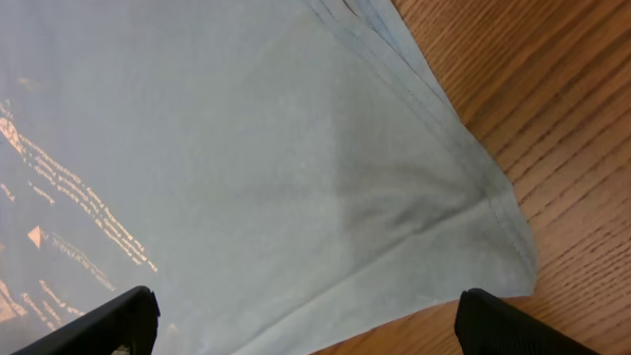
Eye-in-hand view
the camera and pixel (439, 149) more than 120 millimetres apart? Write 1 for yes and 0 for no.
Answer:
1
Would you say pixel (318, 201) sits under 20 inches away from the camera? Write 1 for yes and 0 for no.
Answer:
1
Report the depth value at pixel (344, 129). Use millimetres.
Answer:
216 millimetres
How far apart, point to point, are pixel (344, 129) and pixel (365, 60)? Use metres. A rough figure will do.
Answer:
0.04 metres
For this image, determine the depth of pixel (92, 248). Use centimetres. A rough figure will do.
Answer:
31 centimetres
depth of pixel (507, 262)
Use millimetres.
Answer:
216 millimetres
